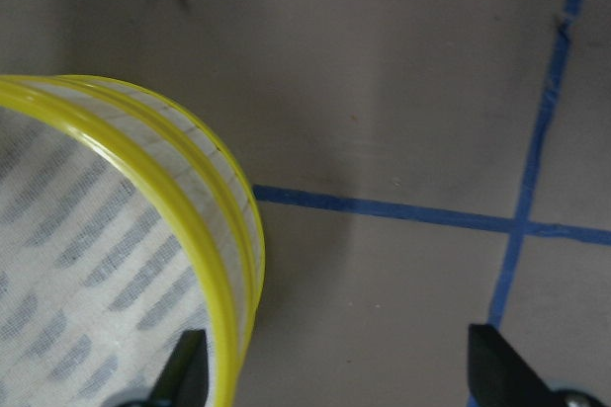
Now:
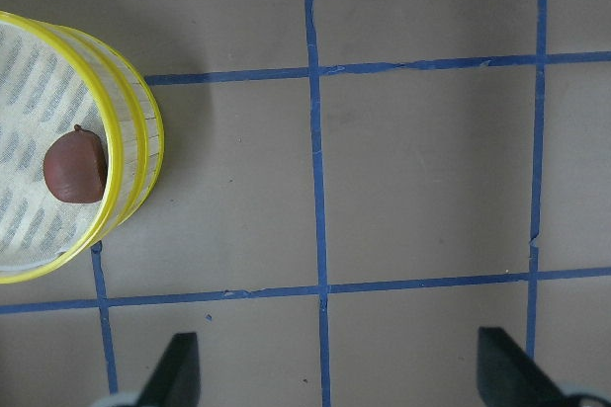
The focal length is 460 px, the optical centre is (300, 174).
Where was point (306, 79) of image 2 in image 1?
[504, 236]
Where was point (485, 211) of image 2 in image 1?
out of view
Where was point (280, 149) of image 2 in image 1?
[435, 329]
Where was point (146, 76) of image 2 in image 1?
[257, 186]
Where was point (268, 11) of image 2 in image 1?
[474, 124]
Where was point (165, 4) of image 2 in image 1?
[314, 81]
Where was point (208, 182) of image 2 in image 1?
[314, 355]
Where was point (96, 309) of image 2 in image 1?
out of view
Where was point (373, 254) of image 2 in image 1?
out of view
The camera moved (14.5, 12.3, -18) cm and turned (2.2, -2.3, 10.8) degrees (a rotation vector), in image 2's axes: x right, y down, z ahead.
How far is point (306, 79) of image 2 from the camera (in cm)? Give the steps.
Match in image 1: (504, 236)
Lens distortion: small
With the camera's turn undone = (504, 236) rotated by (-2.2, 2.3, -10.8) degrees = (537, 213)
Disparity in x = 537 - 306 = 231 px
Pixels from centre = 537 - 300 = 237 px
Depth = (focal length × move right - pixels from centre × move ahead) / disparity = (460 × 14.5 - 237 × (-18)) / 231 = (6670 - (-4266)) / 231 = 10936 / 231 = 47.3 cm
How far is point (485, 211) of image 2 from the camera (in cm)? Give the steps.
Match in image 1: out of view, so can't triangulate
Estimated depth ≈ 49.9 cm
